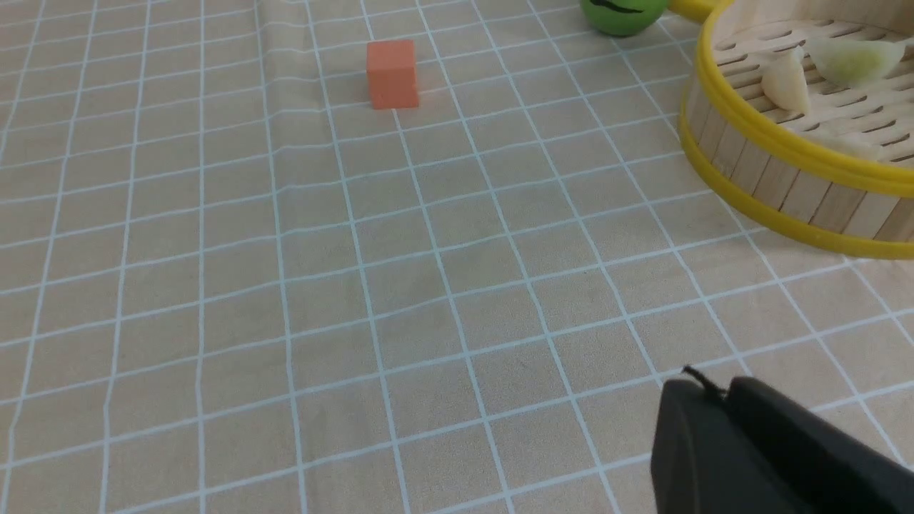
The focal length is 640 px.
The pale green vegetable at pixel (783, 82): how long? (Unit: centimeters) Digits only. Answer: 3.9
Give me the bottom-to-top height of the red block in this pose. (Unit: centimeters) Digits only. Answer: 3.7
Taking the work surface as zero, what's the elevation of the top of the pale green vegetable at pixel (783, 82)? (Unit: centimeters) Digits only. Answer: 4.9
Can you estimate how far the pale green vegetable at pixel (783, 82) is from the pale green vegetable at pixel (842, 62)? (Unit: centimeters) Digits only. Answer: 5.5
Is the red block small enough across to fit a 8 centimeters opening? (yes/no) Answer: Yes.
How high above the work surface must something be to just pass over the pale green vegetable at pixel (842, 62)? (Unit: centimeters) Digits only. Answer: 4.9
